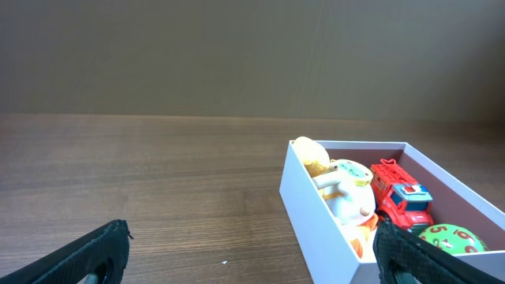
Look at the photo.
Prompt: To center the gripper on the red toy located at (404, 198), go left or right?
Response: Right.

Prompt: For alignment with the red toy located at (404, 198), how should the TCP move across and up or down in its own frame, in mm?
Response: Right: 182mm / down: 123mm.

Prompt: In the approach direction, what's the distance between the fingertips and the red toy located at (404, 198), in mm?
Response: 176mm.

